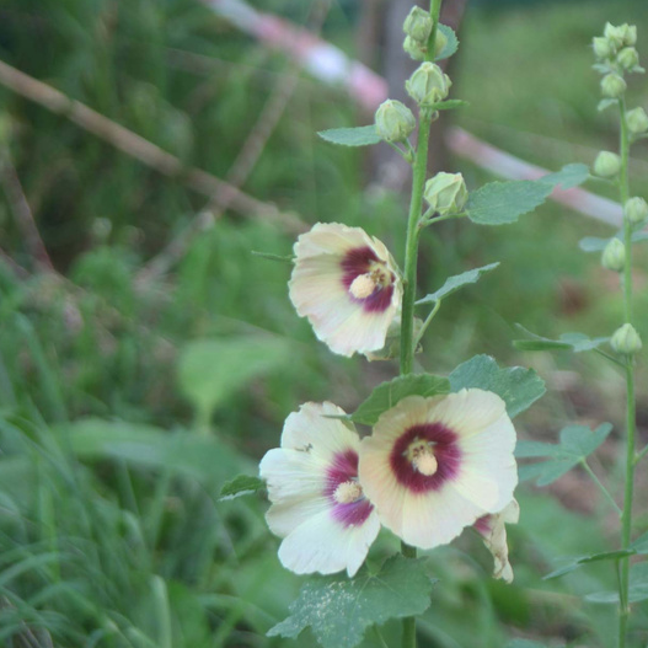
how big is the cream hollyhock flower located at (317, 494) lengthwise
[1] 16.5 centimetres
[2] 9.1 centimetres
[2] 9.1 centimetres
From this vantage point, how far off is the hollyhock leaf located at (357, 604)?
[1] 60.2 centimetres
[2] 129.6 centimetres
[3] 88.3 centimetres
[4] 41.0 centimetres
[3] 88.3 centimetres
The hollyhock leaf located at (357, 604) — real length?
[1] 8.8 centimetres
[2] 4.1 centimetres
[3] 1.9 centimetres
[1] 8.8 centimetres
